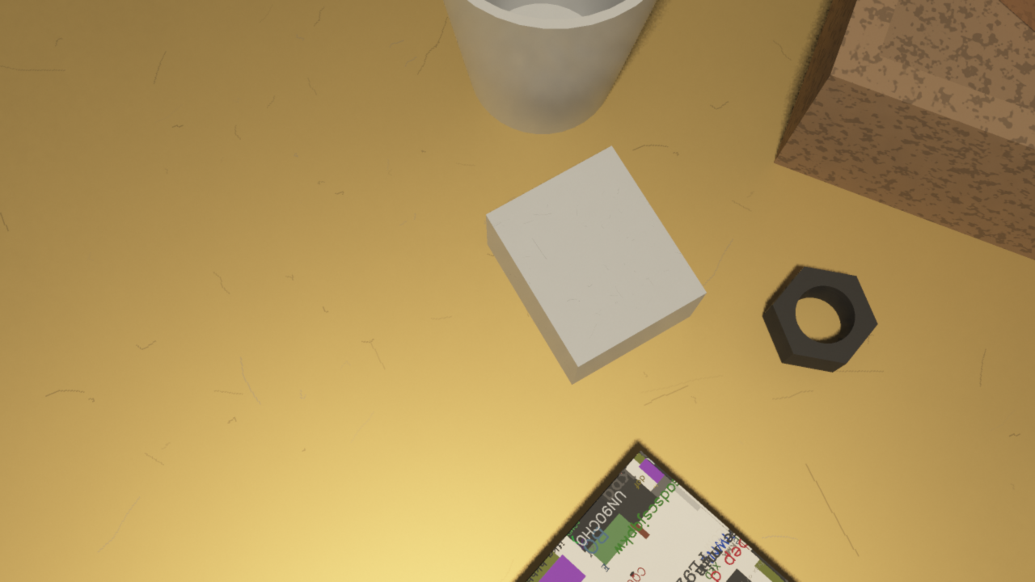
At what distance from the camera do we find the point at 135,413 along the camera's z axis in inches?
15.35

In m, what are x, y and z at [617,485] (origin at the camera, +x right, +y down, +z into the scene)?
(0.033, 0.064, 0.362)

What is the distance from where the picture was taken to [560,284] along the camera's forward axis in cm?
36.8

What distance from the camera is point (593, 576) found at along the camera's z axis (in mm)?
354

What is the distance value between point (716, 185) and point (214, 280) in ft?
0.621

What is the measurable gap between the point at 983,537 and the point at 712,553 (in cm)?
10.2

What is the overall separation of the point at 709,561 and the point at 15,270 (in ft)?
0.877

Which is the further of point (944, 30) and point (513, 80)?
point (944, 30)

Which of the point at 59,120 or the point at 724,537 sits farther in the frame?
the point at 59,120

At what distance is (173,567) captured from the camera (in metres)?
0.377

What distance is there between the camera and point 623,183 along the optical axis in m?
0.378

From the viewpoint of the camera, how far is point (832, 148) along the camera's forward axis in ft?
1.275

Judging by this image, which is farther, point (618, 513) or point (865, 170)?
point (865, 170)

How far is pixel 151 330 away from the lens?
1.305ft

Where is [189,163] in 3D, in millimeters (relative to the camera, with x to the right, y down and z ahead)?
(-123, -48, 414)

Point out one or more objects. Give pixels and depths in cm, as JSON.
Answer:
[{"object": "block", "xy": [593, 264], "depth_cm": 37.0}]

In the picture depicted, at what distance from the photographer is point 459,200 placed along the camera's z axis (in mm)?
412

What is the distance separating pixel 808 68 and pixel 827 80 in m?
0.079
